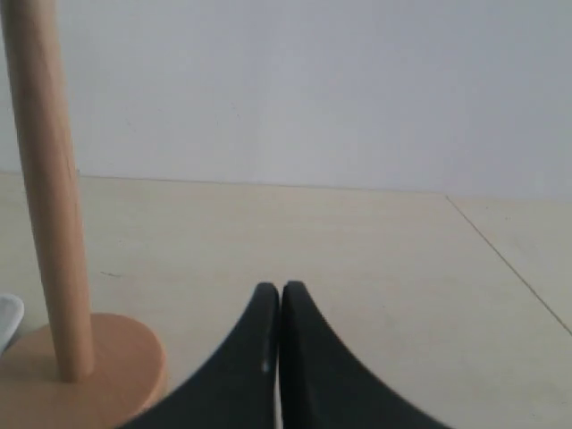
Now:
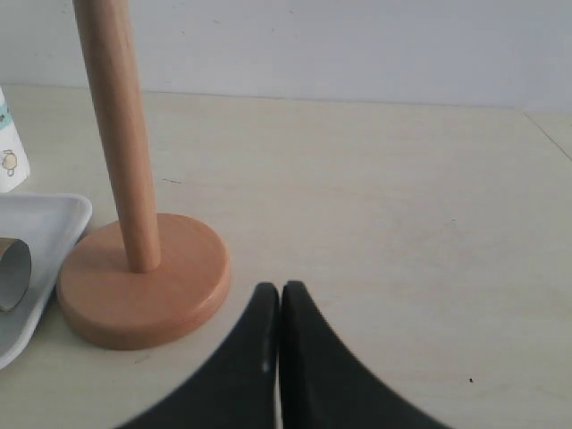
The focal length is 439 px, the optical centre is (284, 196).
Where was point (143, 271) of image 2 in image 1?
[74, 379]
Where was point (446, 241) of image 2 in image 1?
[376, 328]
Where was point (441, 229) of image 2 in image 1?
[372, 315]
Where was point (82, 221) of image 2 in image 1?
[12, 324]
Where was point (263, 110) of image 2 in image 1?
[204, 196]
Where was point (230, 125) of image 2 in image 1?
[171, 212]
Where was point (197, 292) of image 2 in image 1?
[130, 401]
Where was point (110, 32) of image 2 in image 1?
[51, 160]
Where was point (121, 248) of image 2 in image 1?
[51, 355]
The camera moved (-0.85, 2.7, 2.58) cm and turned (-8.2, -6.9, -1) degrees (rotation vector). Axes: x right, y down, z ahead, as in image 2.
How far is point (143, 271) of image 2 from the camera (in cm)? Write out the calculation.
Match in image 1: (74, 379)
Lens distortion: small
Corrected for the turn = (74, 379) rotated by (8.2, 6.9, 1) degrees = (141, 299)
Shift in y = 299 − 271 = 28 px
Pixels from centre = 299 − 196 = 103 px
Depth = (focal length × move down − pixels from centre × move ahead) ÷ shift = (439 × 2.7 − 103 × 2.58) ÷ 28 = (1185.3 − 265.74) ÷ 28 = 919.56 ÷ 28 = 32.8 cm
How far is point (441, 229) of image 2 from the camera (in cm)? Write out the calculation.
Match in image 1: (372, 315)
Lens distortion: small
Corrected for the turn = (372, 315) rotated by (8.2, 6.9, 1) degrees = (424, 254)
Shift in y = 254 − 229 = 25 px
Pixels from centre = 254 − 196 = 58 px
Depth = (focal length × move down − pixels from centre × move ahead) ÷ shift = (439 × 2.7 − 58 × 2.58) ÷ 25 = (1185.3 − 149.64) ÷ 25 = 1035.66 ÷ 25 = 41.4 cm
